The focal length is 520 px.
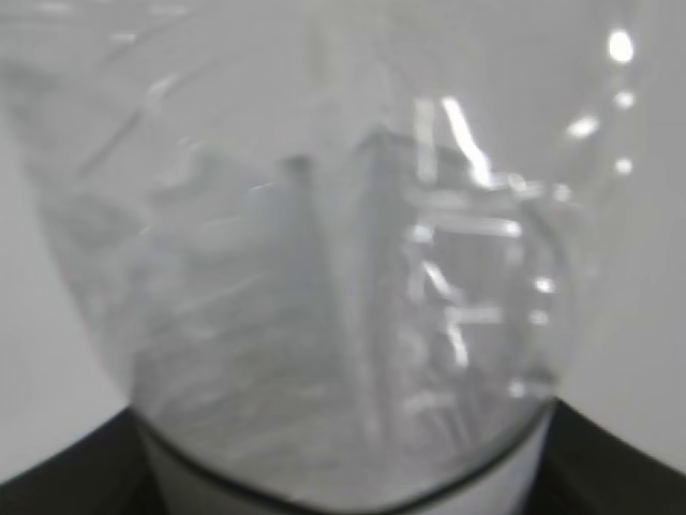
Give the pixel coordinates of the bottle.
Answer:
(323, 269)

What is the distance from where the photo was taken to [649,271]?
1.187 feet

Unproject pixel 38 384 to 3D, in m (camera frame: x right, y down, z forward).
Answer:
(-0.203, 0.096, 0.350)

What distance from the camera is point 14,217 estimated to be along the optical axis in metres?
0.34

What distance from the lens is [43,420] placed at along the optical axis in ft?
1.15

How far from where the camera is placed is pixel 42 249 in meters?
0.36

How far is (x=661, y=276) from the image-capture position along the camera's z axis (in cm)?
36.1

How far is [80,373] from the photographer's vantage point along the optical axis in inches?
15.45

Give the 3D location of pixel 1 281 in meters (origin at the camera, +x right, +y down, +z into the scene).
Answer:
(-0.211, 0.027, 0.326)

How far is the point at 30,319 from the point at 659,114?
18.18 inches

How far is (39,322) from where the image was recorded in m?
0.36

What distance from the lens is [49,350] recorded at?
365 millimetres
